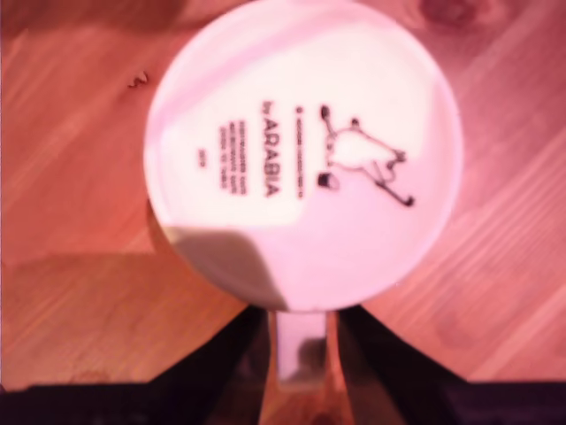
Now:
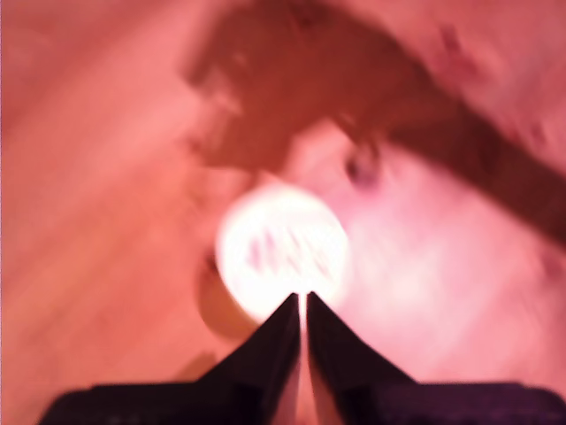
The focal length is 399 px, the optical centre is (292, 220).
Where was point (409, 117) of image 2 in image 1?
out of view
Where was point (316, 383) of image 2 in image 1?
on the gripper
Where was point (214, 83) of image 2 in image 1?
out of view
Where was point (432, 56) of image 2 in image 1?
out of view
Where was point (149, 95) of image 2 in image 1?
out of view
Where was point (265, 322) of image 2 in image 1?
on the gripper
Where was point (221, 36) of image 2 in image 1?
out of view
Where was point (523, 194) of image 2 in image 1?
out of view
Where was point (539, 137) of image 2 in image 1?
out of view
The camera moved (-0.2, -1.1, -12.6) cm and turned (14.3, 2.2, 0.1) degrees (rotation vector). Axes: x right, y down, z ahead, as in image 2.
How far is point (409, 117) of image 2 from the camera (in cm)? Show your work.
Match in image 1: out of view, so can't triangulate
Depth by eye ≈ 32.8 cm
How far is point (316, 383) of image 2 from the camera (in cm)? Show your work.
Match in image 1: it moves with the camera, so can't triangulate
Depth by eye ≈ 10.8 cm
